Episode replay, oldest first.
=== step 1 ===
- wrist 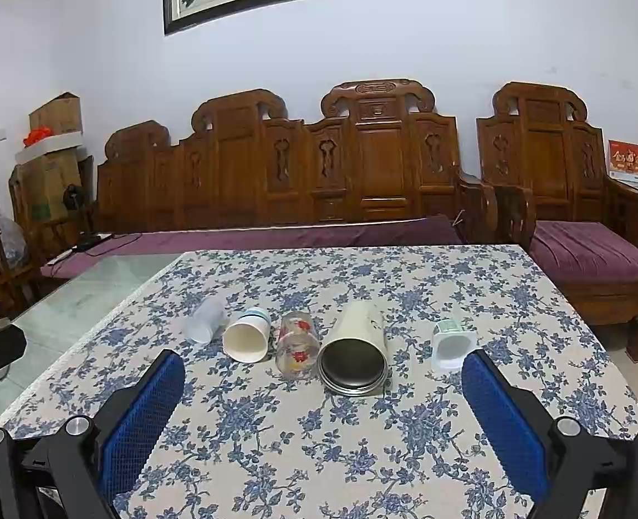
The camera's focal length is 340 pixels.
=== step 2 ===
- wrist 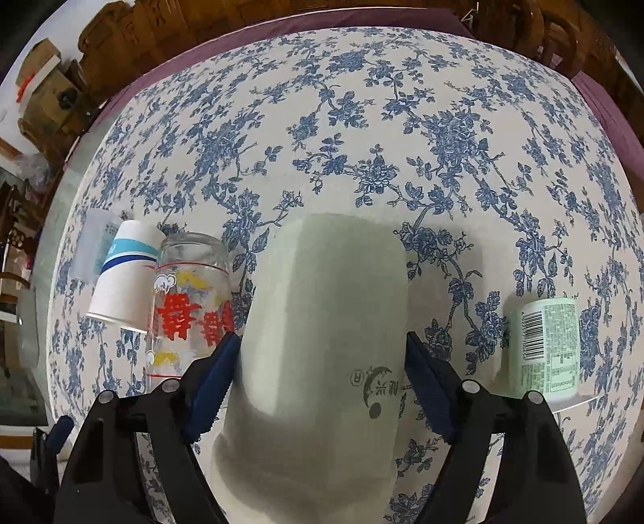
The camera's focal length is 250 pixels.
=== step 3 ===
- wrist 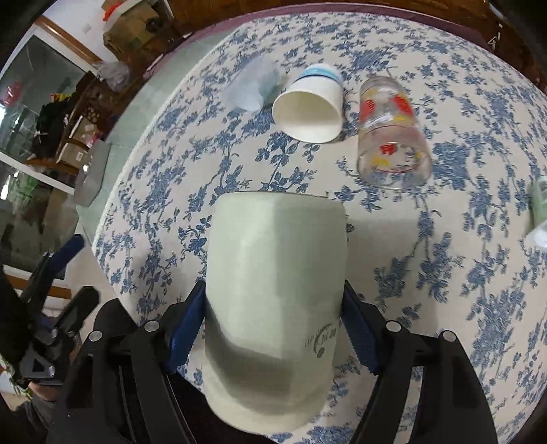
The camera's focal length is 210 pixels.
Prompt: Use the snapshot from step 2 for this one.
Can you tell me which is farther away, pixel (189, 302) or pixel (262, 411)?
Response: pixel (189, 302)

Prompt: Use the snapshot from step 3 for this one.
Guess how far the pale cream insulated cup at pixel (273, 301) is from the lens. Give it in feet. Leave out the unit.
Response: 0.3

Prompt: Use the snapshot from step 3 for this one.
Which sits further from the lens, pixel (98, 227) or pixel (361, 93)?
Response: pixel (98, 227)

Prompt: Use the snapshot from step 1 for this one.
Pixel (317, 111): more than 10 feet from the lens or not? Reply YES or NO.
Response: NO

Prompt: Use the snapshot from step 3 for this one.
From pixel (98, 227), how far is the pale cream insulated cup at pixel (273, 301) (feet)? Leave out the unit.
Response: 1.6

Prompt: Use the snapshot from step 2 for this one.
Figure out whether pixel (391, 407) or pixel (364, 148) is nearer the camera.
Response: pixel (391, 407)

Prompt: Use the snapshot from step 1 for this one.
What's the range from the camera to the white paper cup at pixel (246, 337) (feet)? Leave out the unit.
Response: 1.7

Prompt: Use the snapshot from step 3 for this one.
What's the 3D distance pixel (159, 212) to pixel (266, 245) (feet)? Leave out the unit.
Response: 0.8

